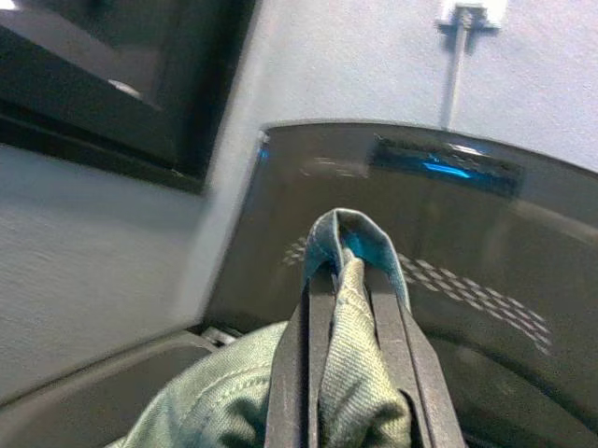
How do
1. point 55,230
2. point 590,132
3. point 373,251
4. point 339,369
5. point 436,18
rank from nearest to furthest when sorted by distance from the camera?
1. point 339,369
2. point 373,251
3. point 55,230
4. point 590,132
5. point 436,18

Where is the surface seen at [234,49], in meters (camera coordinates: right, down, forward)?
(-0.114, -0.298, 0.664)

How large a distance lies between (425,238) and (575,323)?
15.0 cm

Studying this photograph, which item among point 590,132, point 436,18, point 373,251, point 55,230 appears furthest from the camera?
point 436,18

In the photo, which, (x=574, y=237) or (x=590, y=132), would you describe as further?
(x=590, y=132)

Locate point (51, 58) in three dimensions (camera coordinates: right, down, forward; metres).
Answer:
(-0.266, -0.173, 0.405)

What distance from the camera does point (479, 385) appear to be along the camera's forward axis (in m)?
0.37

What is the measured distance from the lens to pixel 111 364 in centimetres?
33.1

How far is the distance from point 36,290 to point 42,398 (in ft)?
0.65

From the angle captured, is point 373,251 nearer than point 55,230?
Yes

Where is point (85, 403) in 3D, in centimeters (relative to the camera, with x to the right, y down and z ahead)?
(-16.9, 14.7, 29.8)

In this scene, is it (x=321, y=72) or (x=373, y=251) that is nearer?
(x=373, y=251)

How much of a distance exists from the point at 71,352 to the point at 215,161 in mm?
359

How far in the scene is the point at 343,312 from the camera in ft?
0.25

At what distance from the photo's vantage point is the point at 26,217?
15.43 inches

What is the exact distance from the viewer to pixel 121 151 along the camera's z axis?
516mm

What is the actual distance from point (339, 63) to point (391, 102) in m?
0.12

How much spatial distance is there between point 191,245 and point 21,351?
0.29m

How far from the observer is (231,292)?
0.46 m

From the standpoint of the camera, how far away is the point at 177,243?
63.2 centimetres

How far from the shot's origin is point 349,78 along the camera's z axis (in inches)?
25.35

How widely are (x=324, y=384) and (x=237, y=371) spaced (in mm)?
25

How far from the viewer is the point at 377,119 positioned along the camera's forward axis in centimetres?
62.0
